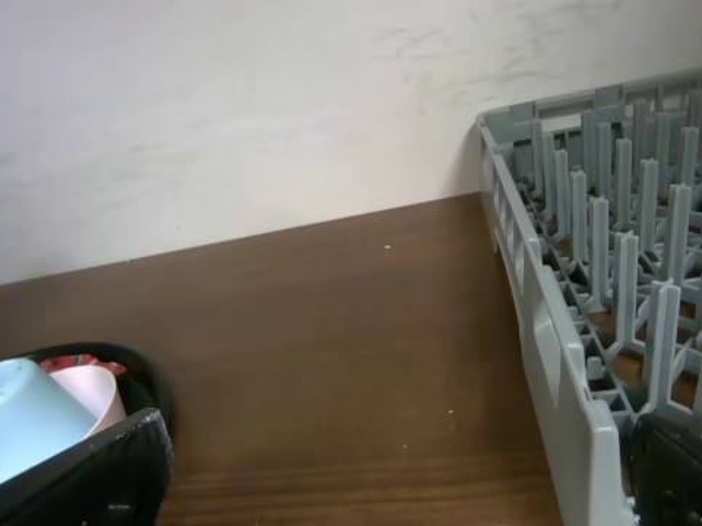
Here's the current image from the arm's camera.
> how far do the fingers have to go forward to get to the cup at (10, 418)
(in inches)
Measured along the approach axis, the fingertips are short of the cup at (10, 418) by 5.9 inches.
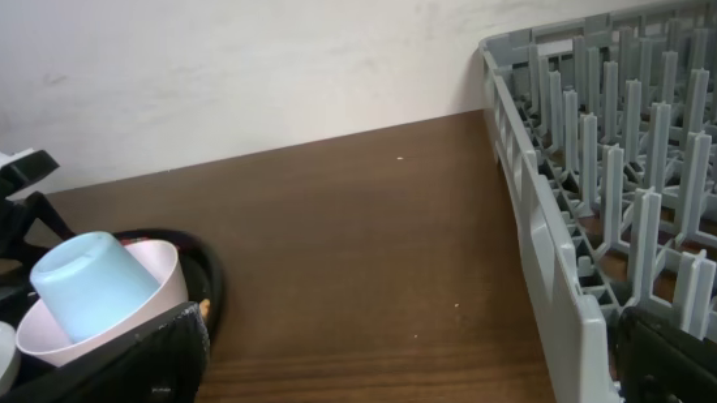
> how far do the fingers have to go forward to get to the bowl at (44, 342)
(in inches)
Measured along the approach axis, the fingertips are short of the bowl at (44, 342) by 6.2 inches.
